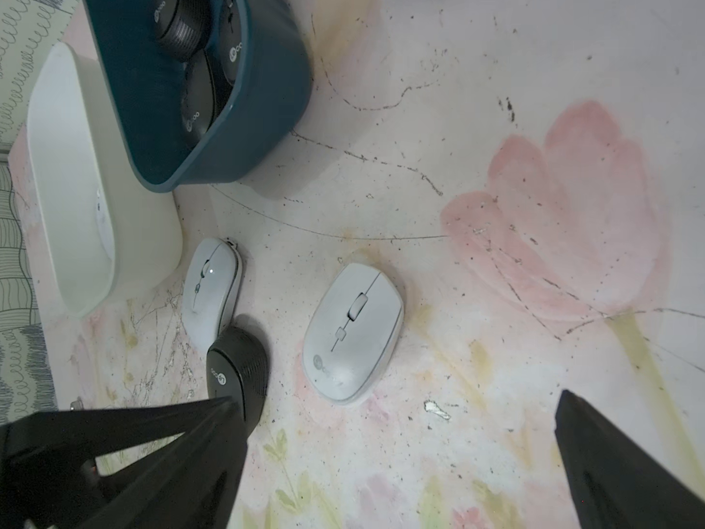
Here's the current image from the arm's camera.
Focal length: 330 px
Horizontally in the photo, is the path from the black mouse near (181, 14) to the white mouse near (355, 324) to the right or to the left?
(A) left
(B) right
B
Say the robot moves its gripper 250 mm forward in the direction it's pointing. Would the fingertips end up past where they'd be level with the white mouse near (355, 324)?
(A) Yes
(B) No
A
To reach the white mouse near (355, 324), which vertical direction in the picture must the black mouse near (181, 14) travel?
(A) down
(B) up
A
